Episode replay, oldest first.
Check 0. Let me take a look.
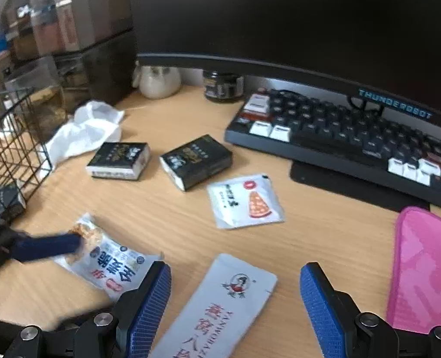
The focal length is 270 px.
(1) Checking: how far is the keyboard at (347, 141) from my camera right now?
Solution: Its depth is about 0.281m.
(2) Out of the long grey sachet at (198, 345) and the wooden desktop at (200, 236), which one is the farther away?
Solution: I'd go with the wooden desktop.
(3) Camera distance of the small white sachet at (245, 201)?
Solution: Roughly 0.251m from the viewpoint.
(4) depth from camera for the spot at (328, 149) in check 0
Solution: 0.276m.
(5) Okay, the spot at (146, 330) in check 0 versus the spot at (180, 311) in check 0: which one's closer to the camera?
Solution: The closer one is the spot at (146, 330) in check 0.
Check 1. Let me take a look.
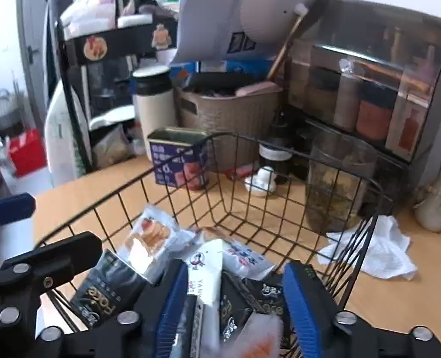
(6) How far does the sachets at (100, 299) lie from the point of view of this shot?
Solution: That's 0.177m.
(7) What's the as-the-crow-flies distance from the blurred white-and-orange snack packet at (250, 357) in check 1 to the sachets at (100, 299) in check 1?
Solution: It comes to 0.120m.
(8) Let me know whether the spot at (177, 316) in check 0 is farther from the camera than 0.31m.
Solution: Nope.
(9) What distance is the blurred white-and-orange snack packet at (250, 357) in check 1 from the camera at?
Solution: 0.154m from the camera.
